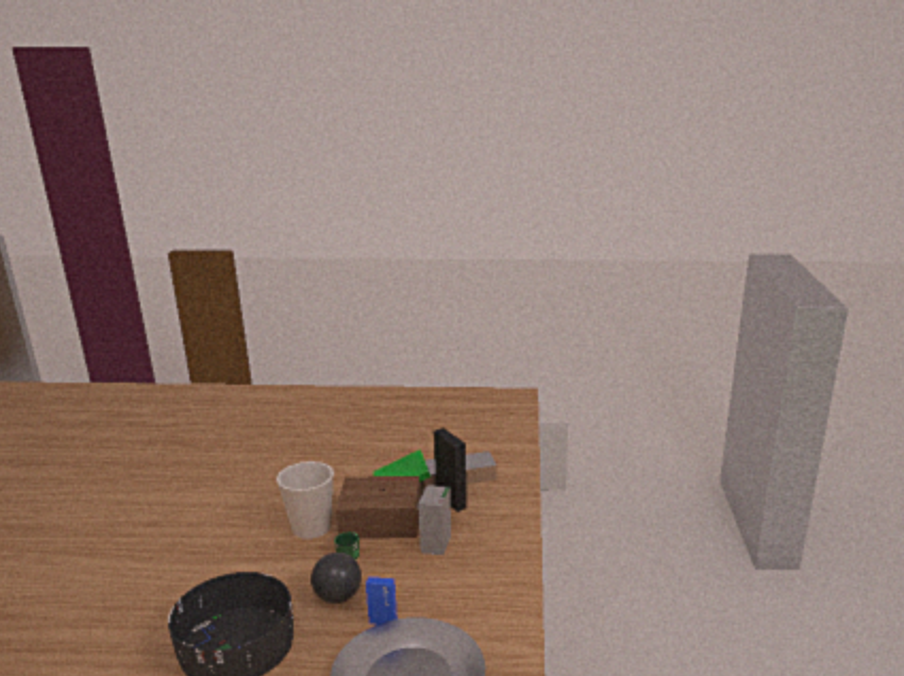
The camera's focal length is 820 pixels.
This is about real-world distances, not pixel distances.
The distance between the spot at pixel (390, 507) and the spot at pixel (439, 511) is 8 cm.
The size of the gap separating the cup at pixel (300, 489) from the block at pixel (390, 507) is 1 cm.
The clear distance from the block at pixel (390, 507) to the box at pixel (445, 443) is 3 cm.
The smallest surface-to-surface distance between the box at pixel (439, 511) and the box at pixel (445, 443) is 5 cm.
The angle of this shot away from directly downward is 68°.
